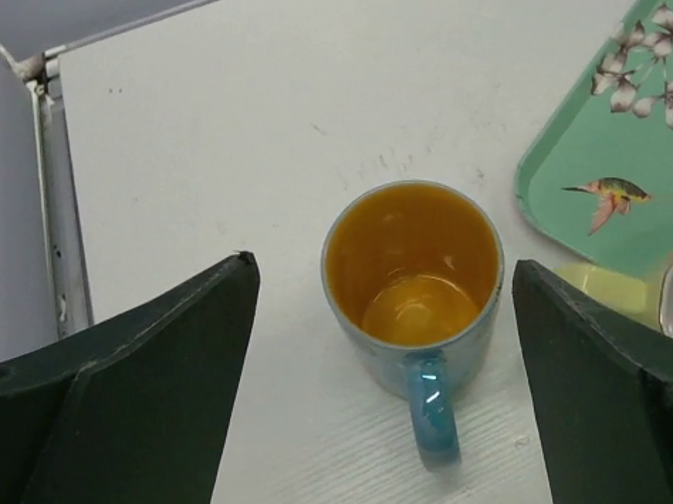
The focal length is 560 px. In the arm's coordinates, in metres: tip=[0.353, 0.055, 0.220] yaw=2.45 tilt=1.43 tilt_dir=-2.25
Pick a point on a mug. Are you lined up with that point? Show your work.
Mug: at (411, 256)
Where the gripper would land if it went straight down: (411, 374)
Offset right in the picture ~ -0.005 m
Offset up in the picture ~ 0.086 m
Picture right, in the arm's axes = (cos(yaw), sin(yaw)) = (cos(2.45), sin(2.45)) = (-0.770, 0.638)
Picture up, in the arm's axes = (-sin(yaw), cos(yaw)) = (-0.638, -0.770)
Move = offset right * picture right + offset up * picture up = -0.005 * (-0.770, 0.638) + 0.086 * (-0.638, -0.770) = (-0.051, -0.069) m
New position = tip + move = (0.353, 0.055) + (-0.051, -0.069) = (0.302, -0.014) m
Distance to move = sqrt((-0.051)**2 + (-0.069)**2) = 0.086 m
Lined up (within 0.02 m)? 0.086 >= 0.02, so no
